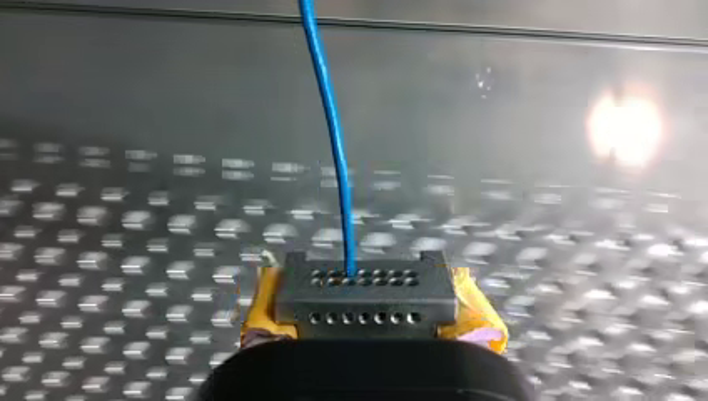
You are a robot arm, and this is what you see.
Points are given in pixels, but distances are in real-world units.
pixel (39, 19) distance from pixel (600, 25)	207 millimetres
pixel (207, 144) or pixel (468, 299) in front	pixel (468, 299)
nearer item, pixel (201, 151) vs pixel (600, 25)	pixel (600, 25)
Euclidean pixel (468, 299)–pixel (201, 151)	127 millimetres
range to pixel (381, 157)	191 millimetres
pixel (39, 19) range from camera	194 millimetres
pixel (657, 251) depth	188 millimetres
